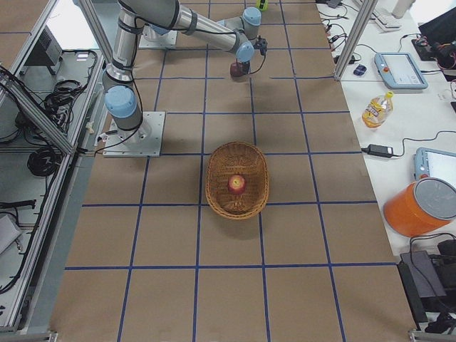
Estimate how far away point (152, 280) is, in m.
0.926
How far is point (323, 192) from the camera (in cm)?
108.6
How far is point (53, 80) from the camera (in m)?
2.331
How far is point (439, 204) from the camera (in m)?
0.917
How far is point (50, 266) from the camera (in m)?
1.715
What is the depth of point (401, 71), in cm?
151.8
